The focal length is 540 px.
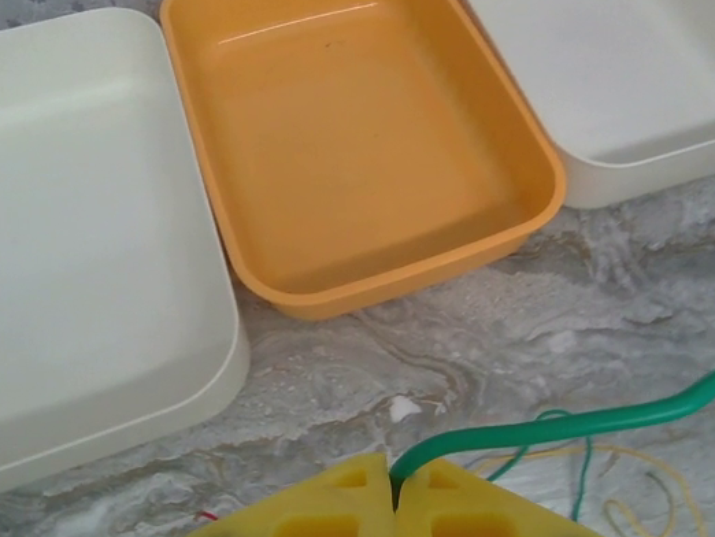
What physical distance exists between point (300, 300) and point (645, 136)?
0.361 meters

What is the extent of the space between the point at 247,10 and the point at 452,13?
19.9cm

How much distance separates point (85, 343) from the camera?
1.349ft

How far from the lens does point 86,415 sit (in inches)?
15.15

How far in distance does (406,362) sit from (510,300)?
97 millimetres

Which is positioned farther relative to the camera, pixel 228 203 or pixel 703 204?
pixel 703 204

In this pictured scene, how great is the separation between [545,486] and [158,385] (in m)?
0.282

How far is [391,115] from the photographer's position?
0.501 metres

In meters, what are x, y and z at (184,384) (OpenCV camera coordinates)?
(-0.125, 0.084, 0.391)

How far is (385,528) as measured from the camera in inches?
2.55

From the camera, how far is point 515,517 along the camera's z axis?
0.219 ft

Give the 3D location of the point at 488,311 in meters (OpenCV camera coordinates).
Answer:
(0.102, 0.034, 0.415)

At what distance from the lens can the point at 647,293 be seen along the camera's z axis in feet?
1.365

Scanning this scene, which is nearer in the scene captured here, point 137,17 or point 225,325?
point 225,325

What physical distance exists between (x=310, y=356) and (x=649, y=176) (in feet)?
0.983

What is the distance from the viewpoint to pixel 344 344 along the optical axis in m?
0.407

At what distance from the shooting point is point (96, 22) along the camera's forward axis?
47.4cm

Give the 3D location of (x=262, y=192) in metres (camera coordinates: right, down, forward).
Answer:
(-0.080, -0.064, 0.464)

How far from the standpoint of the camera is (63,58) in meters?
0.488

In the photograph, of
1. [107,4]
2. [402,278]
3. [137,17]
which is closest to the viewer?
[402,278]

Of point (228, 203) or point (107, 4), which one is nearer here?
point (228, 203)

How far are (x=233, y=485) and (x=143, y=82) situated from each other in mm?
368

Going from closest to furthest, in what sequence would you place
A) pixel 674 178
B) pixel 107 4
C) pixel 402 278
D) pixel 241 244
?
1. pixel 402 278
2. pixel 241 244
3. pixel 674 178
4. pixel 107 4
